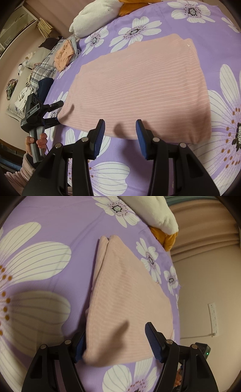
Q1. I'd like to know which is nearer the camera: the spot at 79,98 or the pink striped garment at pixel 139,84. Format: JSON
A1. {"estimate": "pink striped garment at pixel 139,84"}

Q2. Measure how far the pink striped garment at pixel 139,84 and the spot at 62,132 are from each other. Report lengths in centimeters. No need to be exact. Format: JSON
A2. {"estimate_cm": 28}

Q3. How far apart, point to point, are the spot at 196,62 and the spot at 95,87? Report lengths in centimeters. No need to be exact. Format: JSON
A3. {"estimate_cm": 24}

Q4. How far does the spot at 95,87 lie from the point of view of this shot? Report lengths in centimeters. No need to be exact. Format: JSON
A4. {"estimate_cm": 24}

Q5. How far back from the lens is the spot at 196,62? Report lengths in centimeters. No need to be exact. Format: JSON
A5. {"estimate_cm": 11}

Q6. Depth of the spot at 154,78 from the viewer? Report lengths in centimeters. No need to be exact. Format: JSON
A6. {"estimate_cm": 15}

Q7. What's the camera's distance to the spot at 121,132? Report lengths in centimeters. No need to be exact. Format: JSON
A7. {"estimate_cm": 15}

